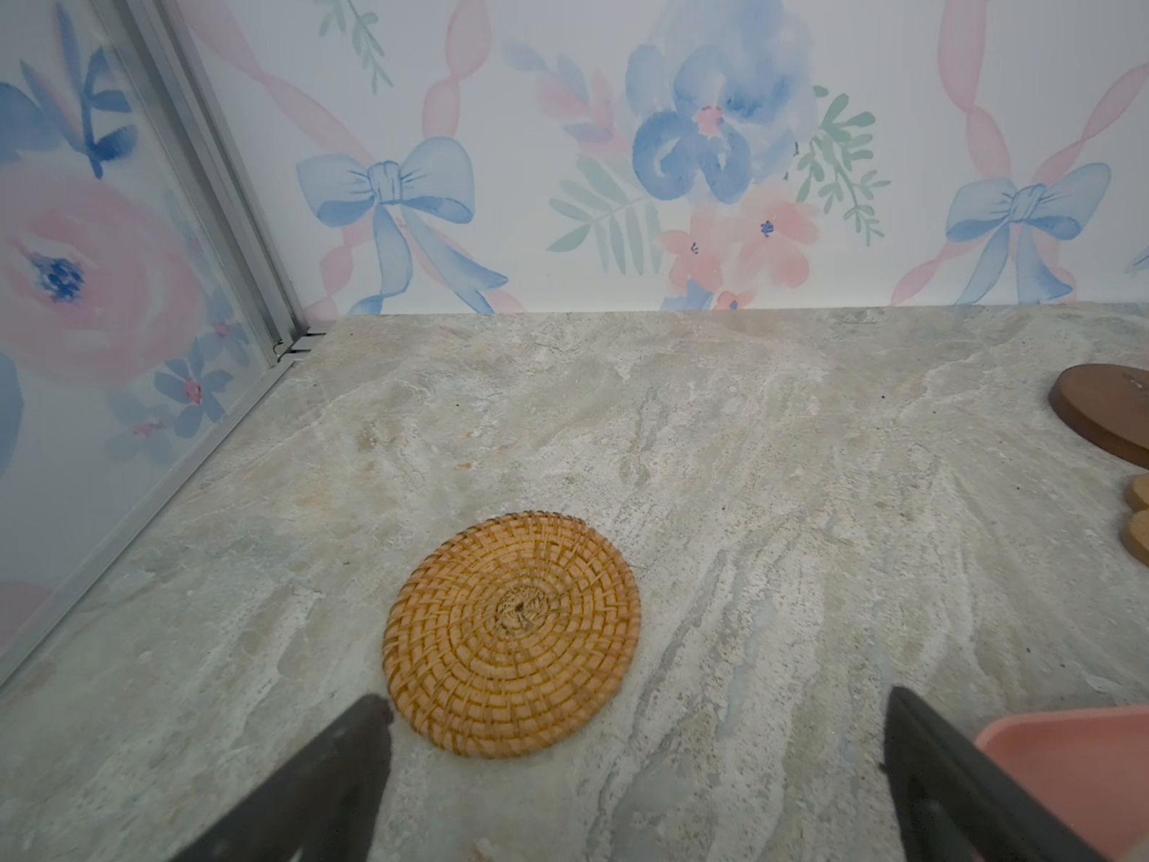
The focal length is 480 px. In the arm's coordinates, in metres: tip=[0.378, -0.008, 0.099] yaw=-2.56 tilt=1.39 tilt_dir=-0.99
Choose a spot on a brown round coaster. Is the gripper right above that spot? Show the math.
Brown round coaster: pixel (1134, 411)
Going straight down, the gripper lands at: (634, 859)
Offset right in the image ~ 0.314 m
Offset up in the image ~ 0.201 m
Image right, in the arm's axes = (cos(yaw), sin(yaw)) = (cos(-2.56), sin(-2.56)) = (-0.836, -0.549)
Image up, in the arm's axes = (-sin(yaw), cos(yaw)) = (0.549, -0.836)
Move = offset right * image right + offset up * image up = 0.314 * (-0.836, -0.549) + 0.201 * (0.549, -0.836) = (-0.152, -0.340) m
New position = tip + move = (0.378, -0.008) + (-0.152, -0.340) = (0.226, -0.348) m
Distance to move = sqrt((-0.152)**2 + (-0.340)**2) = 0.372 m
Lined up (within 0.02 m)? 0.372 >= 0.02, so no
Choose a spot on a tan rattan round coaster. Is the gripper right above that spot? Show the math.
Tan rattan round coaster: pixel (512, 630)
Going straight down, the gripper lands at: (634, 859)
Offset right in the image ~ -0.050 m
Offset up in the image ~ 0.071 m
Image right, in the arm's axes = (cos(yaw), sin(yaw)) = (cos(-2.56), sin(-2.56)) = (-0.836, -0.549)
Image up, in the arm's axes = (-sin(yaw), cos(yaw)) = (0.549, -0.836)
Move = offset right * image right + offset up * image up = -0.050 * (-0.836, -0.549) + 0.071 * (0.549, -0.836) = (0.081, -0.032) m
New position = tip + move = (0.378, -0.008) + (0.081, -0.032) = (0.459, -0.040) m
Distance to move = sqrt(0.081**2 + (-0.032)**2) = 0.087 m
Lined up (within 0.02 m)? 0.087 >= 0.02, so no
